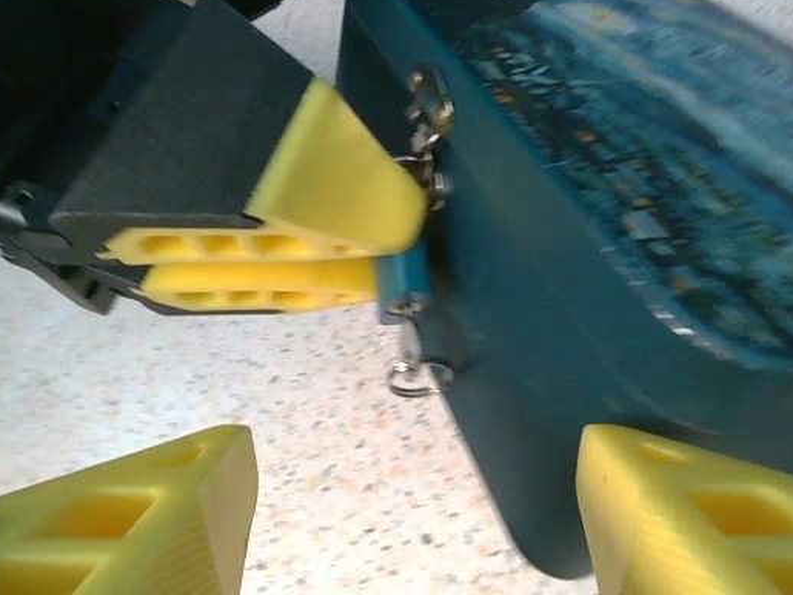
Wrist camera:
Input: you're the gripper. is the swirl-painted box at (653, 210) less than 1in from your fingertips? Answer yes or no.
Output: no
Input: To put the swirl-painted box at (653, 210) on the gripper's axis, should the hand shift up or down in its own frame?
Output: up
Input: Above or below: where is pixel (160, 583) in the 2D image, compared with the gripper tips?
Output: below
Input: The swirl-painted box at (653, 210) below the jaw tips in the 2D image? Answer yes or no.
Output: no
